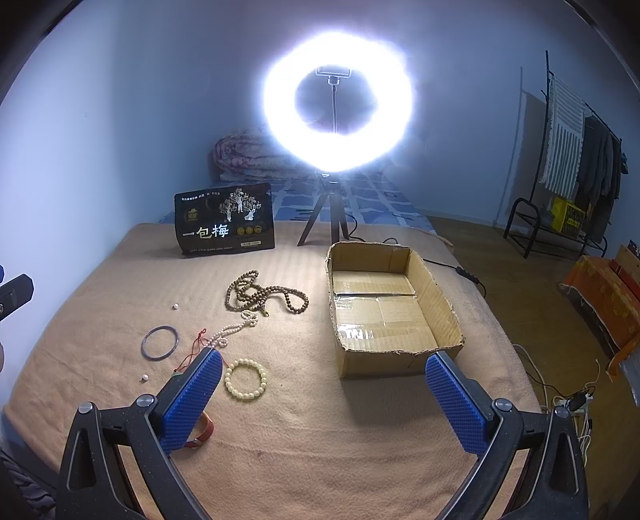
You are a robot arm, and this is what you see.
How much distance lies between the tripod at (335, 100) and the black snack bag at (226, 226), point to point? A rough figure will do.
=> ~0.36 m
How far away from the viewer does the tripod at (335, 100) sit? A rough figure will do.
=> ~0.38 m
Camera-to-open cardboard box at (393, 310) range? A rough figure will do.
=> ~0.40 m
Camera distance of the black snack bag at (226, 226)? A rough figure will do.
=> ~0.52 m
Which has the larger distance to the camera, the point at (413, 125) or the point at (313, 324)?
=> the point at (413, 125)
